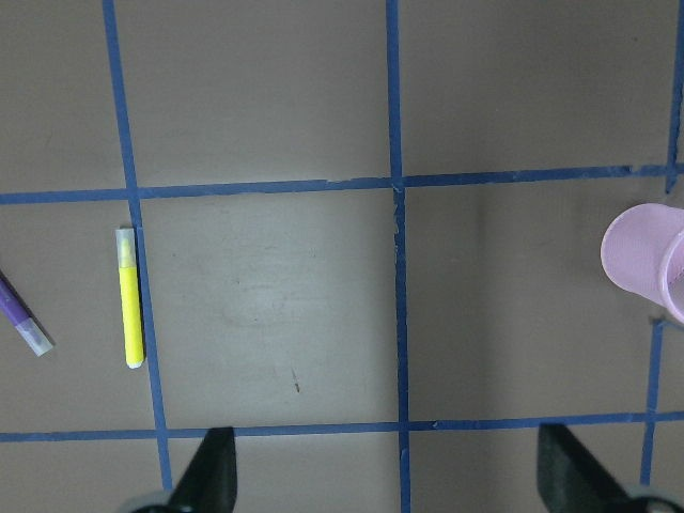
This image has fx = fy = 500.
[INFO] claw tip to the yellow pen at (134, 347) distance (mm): 374
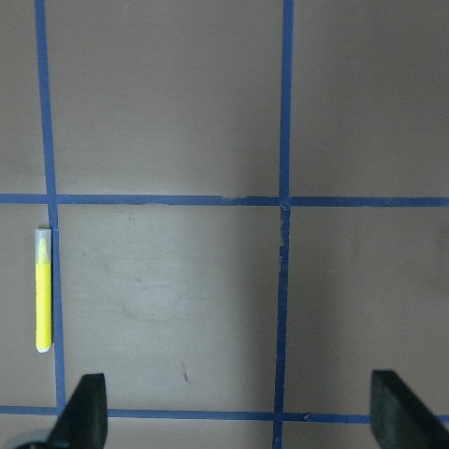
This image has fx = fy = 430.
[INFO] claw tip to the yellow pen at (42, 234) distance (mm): 342
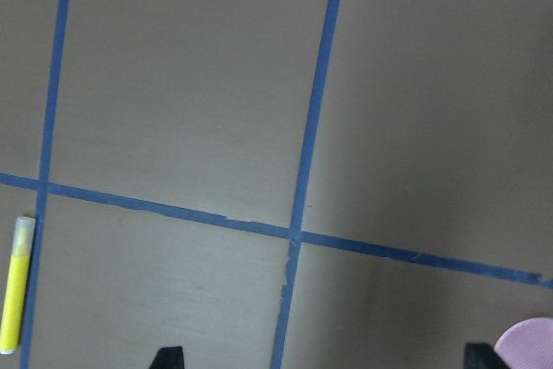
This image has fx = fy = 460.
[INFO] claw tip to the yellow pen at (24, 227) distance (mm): 371
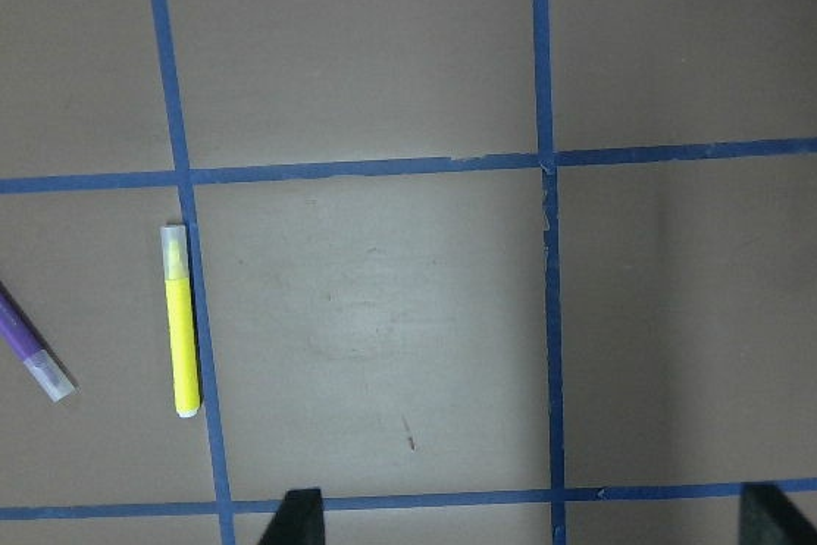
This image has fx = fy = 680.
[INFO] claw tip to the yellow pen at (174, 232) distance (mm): 368
